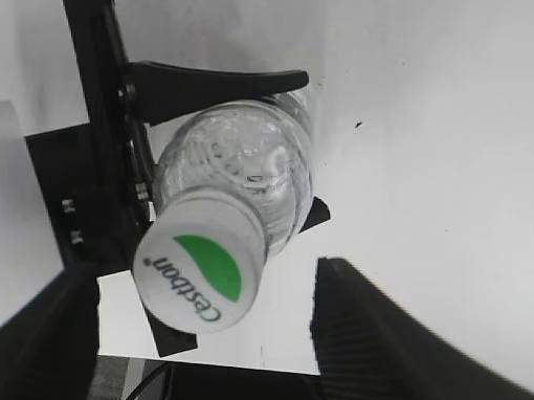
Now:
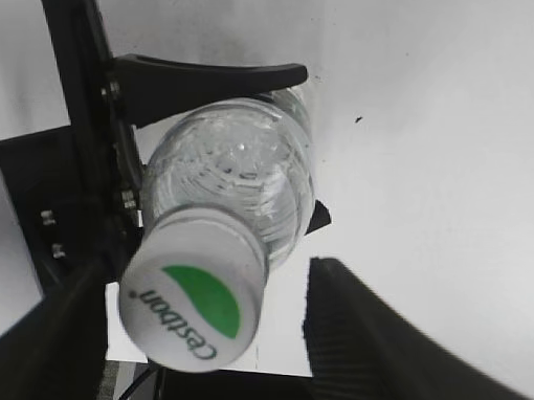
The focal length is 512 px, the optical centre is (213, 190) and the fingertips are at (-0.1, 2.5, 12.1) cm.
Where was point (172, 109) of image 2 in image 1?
[182, 109]
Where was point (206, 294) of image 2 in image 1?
[211, 261]
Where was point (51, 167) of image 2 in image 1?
[72, 159]
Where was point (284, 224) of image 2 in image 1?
[285, 219]
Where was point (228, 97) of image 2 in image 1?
[234, 99]
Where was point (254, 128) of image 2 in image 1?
[258, 123]
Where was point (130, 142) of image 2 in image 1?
[143, 140]
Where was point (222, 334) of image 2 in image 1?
[226, 298]
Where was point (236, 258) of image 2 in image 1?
[238, 229]
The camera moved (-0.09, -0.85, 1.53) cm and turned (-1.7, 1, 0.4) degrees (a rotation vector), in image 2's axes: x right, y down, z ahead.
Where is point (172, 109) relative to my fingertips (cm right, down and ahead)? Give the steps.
In image 1: (182, 109)
Lens distortion: small
With the camera's turn undone = (182, 109) rotated by (1.7, -1, -0.4) degrees = (172, 93)
Parallax in y = 93 - 109 = -16 px
Pixels from centre = 93 - 190 = -97 px
Depth = (focal length * move down - pixels from centre * move ahead) / parallax = (512 * (-0.85) - (-97) * 1.53) / (-16) = (-435.2 - (-148.41)) / (-16) = -286.79 / (-16) = 17.9 cm
Right of the camera = (x - centre x) * depth / focal length = (172 - 213) * 17.9 / 512 = -1.4 cm
Down from the camera = (y - centre y) * depth / focal length = (109 - 190) * 17.9 / 512 = -2.8 cm
From the fingertips = (right, down, depth) - fingertips = (-1.4, -2.8, 17.9) - (-0.1, 2.5, 12.1) = (-1.3, -5.3, 5.8) cm
Would closing now pinch that exact spot? no
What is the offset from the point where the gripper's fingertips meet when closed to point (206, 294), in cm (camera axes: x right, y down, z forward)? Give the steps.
In image 1: (211, 261)
Lens distortion: small
With the camera's turn undone = (211, 261) rotated by (1.7, -1, -0.4) degrees = (203, 246)
Parallax in y = 246 - 294 = -48 px
Pixels from centre = 246 - 190 = 56 px
Depth = (focal length * move down - pixels from centre * move ahead) / parallax = (512 * (-0.85) - 56 * 1.53) / (-48) = (-435.2 - 85.68) / (-48) = -520.88 / (-48) = 10.9 cm
Right of the camera = (x - centre x) * depth / focal length = (206 - 213) * 10.9 / 512 = -0.1 cm
Down from the camera = (y - centre y) * depth / focal length = (294 - 190) * 10.9 / 512 = 2.2 cm
From the fingertips = (right, down, depth) - fingertips = (-0.1, 2.2, 10.9) - (-0.1, 2.5, 12.1) = (0.0, -0.3, -1.2) cm
Would closing now pinch that exact spot? yes
